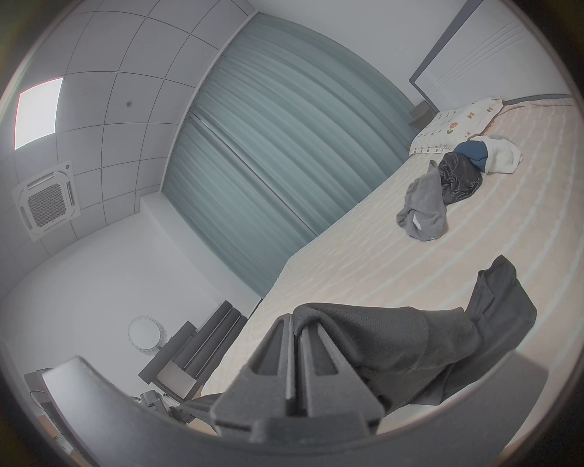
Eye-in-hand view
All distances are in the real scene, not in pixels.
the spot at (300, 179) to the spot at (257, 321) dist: 4.5 feet.
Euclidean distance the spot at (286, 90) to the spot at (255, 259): 7.1 feet.
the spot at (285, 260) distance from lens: 6.9 feet.
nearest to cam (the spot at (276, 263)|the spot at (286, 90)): The spot at (286, 90).
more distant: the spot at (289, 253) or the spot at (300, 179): The spot at (289, 253).
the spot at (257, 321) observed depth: 2.9 feet.
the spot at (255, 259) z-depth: 7.5 feet.
